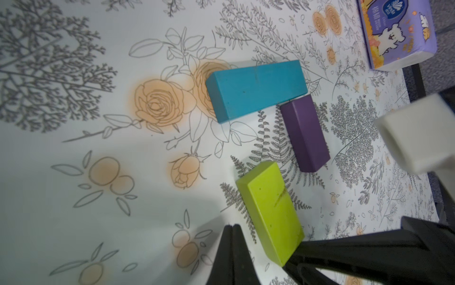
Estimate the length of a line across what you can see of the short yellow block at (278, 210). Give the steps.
True size ~ 3.2 cm
Edges: (253, 222), (293, 205)
Size in the image = sqrt((293 - 253)**2 + (222 - 205)**2) = 43 px
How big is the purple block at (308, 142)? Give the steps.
True size ~ 5.9 cm
Edges: (294, 100), (317, 169)
Size in the image = sqrt((317 - 294)**2 + (169 - 100)**2) = 73 px
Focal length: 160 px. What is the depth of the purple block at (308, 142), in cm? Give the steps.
Depth = focal length * true size / size in the image = 160 * 5.9 / 73 = 12.9 cm
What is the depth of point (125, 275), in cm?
7.6
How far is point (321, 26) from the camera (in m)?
0.197
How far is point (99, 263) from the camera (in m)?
0.072
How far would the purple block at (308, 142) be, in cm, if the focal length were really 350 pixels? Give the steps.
Depth = focal length * true size / size in the image = 350 * 5.9 / 73 = 28.3 cm
